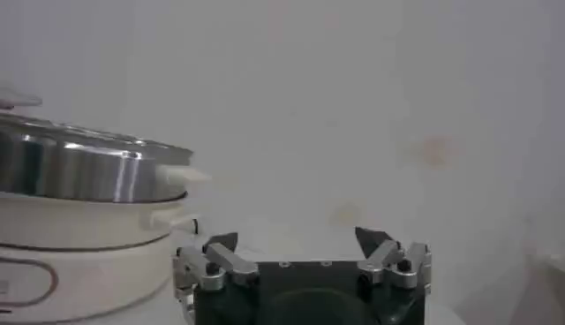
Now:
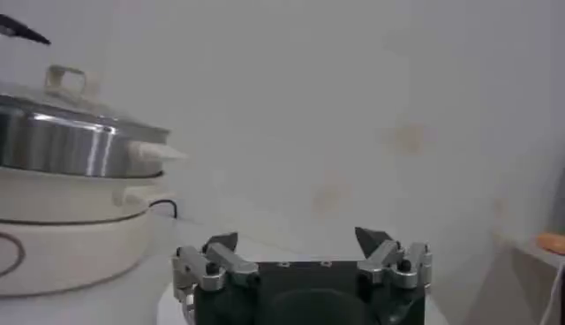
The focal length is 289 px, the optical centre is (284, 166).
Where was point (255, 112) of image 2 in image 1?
[274, 126]
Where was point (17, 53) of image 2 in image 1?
[43, 73]
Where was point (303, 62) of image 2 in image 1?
[322, 75]
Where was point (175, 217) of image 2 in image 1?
[196, 233]
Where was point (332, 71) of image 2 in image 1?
[352, 84]
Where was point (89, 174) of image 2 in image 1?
[117, 200]
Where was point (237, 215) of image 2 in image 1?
[257, 230]
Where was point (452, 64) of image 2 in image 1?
[477, 74]
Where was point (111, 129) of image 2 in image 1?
[137, 154]
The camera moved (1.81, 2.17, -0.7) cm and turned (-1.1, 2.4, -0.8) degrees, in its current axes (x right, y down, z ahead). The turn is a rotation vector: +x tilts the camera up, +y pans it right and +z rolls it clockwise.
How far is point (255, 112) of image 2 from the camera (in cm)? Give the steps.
Same point in image 1: (274, 126)
Lens distortion: small
With the camera's turn undone = (274, 126) rotated by (1.1, -2.4, 0.8) degrees = (262, 120)
Disparity in y = 120 - 112 = 8 px, too small to triangulate
Depth by eye ~ 69.6 cm
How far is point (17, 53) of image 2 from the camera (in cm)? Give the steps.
Same point in image 1: (43, 73)
Lens distortion: small
With the camera's turn undone = (43, 73) rotated by (1.1, -2.4, 0.8) degrees = (21, 60)
Disparity in y = 60 - 53 = 7 px, too small to triangulate
Depth by eye ~ 83.9 cm
